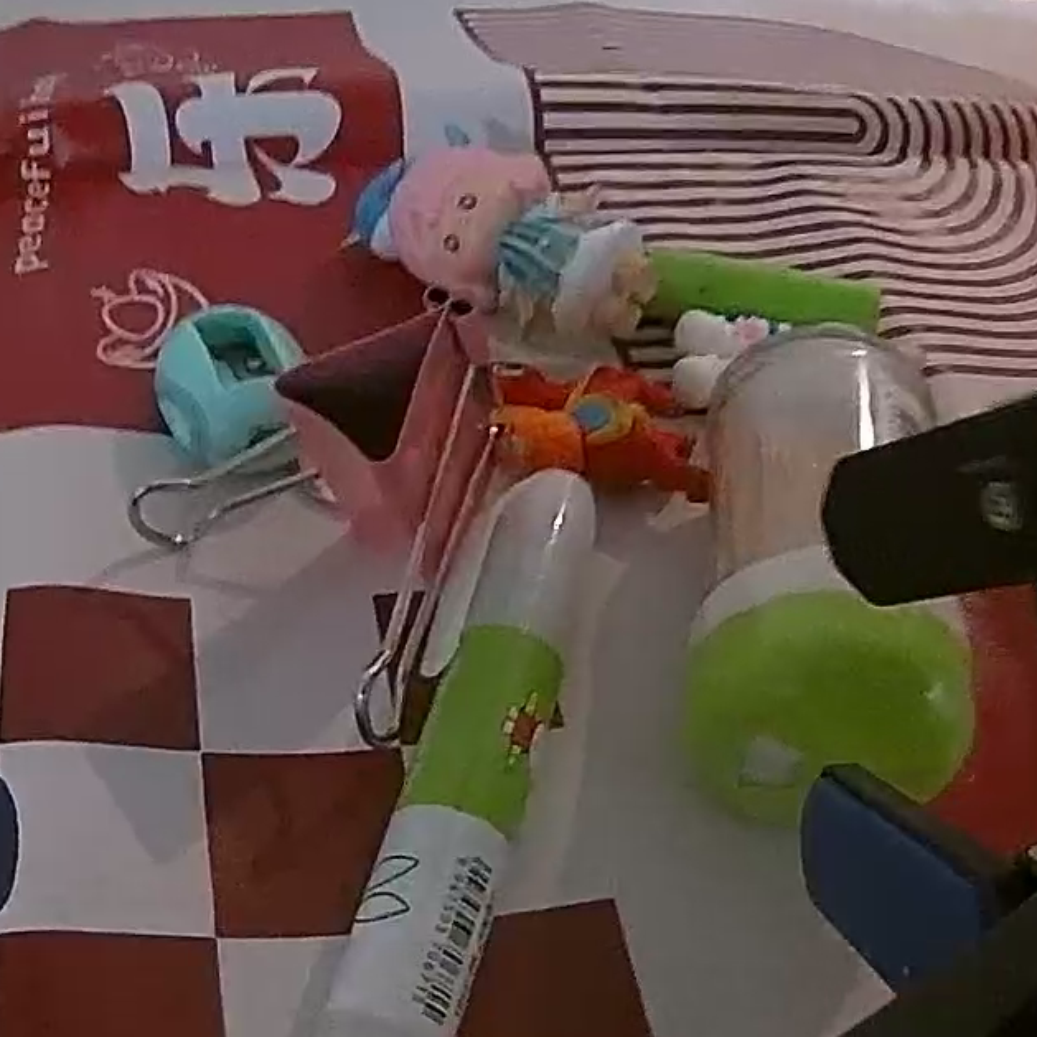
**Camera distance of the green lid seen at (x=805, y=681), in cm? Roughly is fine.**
17 centimetres

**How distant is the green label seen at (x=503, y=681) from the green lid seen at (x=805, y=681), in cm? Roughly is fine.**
5 centimetres

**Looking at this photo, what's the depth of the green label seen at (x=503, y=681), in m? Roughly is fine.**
0.19 metres

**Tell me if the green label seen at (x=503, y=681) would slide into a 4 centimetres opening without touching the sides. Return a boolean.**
True

